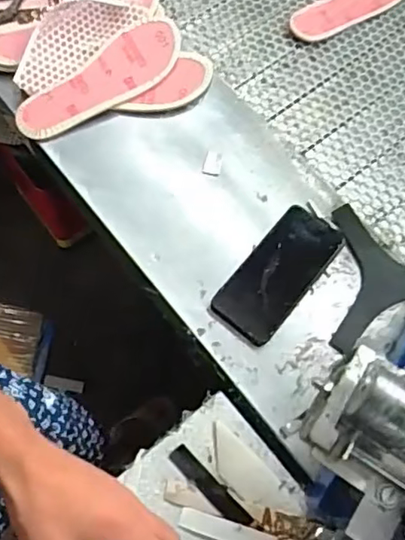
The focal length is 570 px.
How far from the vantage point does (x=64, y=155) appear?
0.70 metres

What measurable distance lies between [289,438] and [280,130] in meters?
0.39

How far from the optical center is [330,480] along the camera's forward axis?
58.9 cm

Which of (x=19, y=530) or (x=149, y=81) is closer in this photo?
(x=19, y=530)

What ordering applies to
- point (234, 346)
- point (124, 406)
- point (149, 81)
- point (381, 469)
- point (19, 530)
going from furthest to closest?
1. point (124, 406)
2. point (149, 81)
3. point (234, 346)
4. point (381, 469)
5. point (19, 530)

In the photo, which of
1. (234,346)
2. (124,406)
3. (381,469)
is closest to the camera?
(381,469)

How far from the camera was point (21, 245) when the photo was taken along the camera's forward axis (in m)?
1.42

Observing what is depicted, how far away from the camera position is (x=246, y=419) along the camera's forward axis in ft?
2.05

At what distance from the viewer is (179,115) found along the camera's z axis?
737mm

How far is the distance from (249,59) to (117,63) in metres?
0.19

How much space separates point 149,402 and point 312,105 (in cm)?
79.1

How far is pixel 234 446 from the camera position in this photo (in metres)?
0.61

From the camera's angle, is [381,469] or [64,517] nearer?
[64,517]

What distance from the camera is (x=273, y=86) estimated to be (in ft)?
2.59

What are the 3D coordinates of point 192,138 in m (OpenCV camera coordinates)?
(-0.013, -0.168, 0.728)

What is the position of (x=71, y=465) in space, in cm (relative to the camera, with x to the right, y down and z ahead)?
(-8.8, 13.2, 38.2)

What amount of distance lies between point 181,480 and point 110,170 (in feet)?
1.20

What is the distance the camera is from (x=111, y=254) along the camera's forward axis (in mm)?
1353

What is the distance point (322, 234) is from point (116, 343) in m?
0.76

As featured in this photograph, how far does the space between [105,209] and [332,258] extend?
27.2 cm

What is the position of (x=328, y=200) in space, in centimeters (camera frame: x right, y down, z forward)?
(15.3, -8.5, 71.0)

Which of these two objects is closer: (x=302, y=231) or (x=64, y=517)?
(x=64, y=517)

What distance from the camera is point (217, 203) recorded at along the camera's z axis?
0.70 meters
